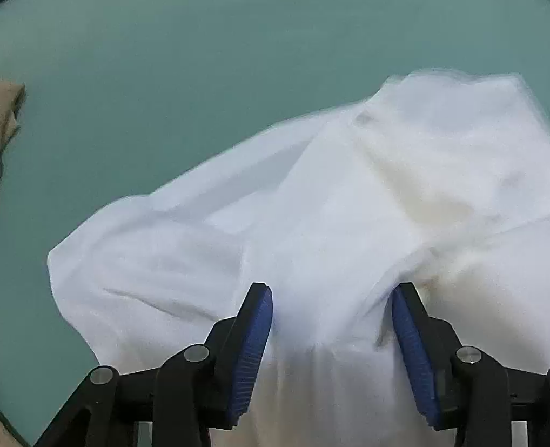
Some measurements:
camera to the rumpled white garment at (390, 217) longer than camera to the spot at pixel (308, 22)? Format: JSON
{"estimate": false}
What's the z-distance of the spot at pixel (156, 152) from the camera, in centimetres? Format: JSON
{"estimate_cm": 16.1}
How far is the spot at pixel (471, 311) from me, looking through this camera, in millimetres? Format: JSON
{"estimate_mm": 110}
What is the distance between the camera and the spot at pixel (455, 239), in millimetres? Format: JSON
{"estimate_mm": 122}
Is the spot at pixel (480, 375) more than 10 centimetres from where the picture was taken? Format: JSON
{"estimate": false}
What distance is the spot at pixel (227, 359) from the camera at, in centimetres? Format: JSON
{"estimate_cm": 7.9}
